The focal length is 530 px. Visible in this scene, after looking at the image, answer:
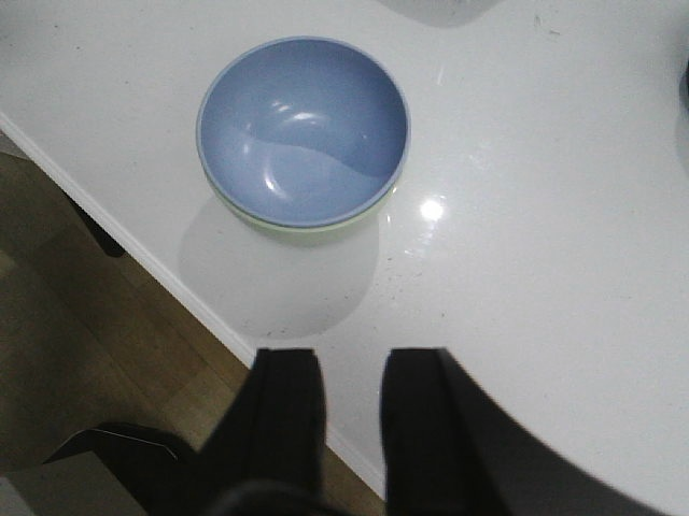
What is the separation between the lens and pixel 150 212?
1.269 ft

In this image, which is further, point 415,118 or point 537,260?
point 415,118

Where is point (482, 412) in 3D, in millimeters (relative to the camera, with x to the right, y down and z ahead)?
(23, 27, 87)

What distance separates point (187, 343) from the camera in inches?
42.87

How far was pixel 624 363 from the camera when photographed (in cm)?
34.3

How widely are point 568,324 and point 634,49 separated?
281mm

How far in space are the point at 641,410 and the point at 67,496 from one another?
2.392 feet

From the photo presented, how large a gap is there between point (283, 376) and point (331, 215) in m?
0.27

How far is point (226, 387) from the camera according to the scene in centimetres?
104.8

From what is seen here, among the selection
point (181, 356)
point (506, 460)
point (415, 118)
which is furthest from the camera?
point (181, 356)

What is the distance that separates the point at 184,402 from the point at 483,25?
2.830 feet

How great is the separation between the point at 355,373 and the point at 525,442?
0.858ft

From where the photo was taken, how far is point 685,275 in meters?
0.37

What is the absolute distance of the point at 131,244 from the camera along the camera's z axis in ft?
1.23

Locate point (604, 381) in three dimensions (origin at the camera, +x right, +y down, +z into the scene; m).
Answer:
(0.166, 0.086, 0.338)

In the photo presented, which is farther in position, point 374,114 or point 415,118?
point 415,118

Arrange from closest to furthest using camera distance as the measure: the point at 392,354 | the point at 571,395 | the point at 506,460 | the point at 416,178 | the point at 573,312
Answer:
the point at 506,460 < the point at 392,354 < the point at 571,395 < the point at 573,312 < the point at 416,178

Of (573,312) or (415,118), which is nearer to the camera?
(573,312)

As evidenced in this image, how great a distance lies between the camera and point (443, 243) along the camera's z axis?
381mm

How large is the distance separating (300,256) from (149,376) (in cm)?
80.9

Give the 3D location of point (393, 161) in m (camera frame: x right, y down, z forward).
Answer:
(0.034, -0.055, 0.345)

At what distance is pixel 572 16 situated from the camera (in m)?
0.50

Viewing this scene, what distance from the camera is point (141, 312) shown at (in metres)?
1.12
